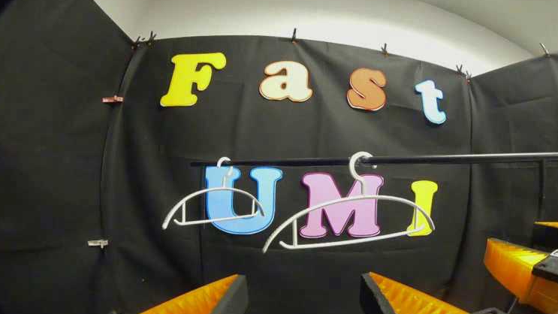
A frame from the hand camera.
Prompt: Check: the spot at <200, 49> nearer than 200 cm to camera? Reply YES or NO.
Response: YES.

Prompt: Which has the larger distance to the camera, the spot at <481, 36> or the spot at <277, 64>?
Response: The spot at <481, 36>.

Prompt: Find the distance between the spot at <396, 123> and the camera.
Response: 104.9 cm.

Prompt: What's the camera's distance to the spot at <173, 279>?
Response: 86.5 cm.

